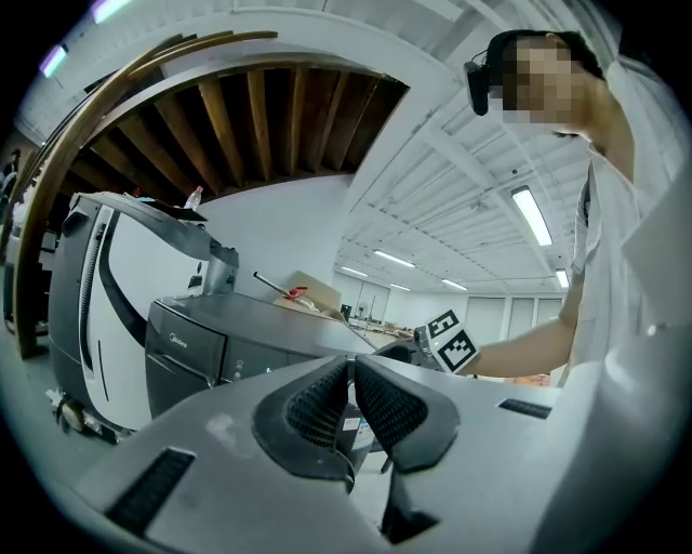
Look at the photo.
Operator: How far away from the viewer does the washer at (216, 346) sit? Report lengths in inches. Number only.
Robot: 9
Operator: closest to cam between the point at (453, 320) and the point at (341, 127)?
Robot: point at (453, 320)
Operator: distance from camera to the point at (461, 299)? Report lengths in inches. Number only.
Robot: 189
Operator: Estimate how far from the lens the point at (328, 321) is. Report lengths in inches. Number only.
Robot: 29
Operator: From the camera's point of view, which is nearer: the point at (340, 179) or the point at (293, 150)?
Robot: point at (293, 150)
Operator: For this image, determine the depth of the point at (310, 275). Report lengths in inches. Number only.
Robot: 68
